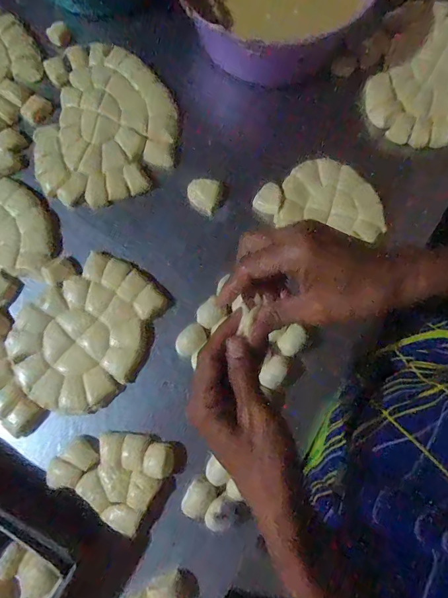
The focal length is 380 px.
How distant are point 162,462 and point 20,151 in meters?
0.48

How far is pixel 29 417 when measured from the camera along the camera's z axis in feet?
1.57

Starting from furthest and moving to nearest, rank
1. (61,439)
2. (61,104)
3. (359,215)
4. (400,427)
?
(61,104), (359,215), (61,439), (400,427)

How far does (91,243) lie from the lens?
0.54 m

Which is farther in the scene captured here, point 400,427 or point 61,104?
point 61,104

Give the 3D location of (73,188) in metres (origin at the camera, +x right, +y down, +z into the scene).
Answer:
(-0.212, -0.155, 0.543)

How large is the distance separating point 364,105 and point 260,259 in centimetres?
41.9

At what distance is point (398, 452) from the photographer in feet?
1.04

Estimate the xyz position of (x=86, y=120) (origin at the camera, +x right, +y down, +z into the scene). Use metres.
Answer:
(-0.202, -0.262, 0.566)

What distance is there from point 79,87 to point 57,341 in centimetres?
38.1

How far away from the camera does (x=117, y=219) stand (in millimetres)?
546

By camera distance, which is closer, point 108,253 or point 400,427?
point 400,427

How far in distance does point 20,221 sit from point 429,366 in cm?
54.0

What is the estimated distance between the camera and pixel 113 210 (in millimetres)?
548

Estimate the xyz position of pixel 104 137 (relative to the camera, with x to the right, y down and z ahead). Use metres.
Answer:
(-0.174, -0.236, 0.562)

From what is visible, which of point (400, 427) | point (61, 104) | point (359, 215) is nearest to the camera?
point (400, 427)

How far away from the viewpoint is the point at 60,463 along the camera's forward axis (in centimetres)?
46.5

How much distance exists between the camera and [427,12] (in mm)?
593

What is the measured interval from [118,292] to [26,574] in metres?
0.34

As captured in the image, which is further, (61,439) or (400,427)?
(61,439)

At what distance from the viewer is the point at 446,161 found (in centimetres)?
56.8

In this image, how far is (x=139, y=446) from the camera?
0.47m

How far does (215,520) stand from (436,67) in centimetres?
69.3
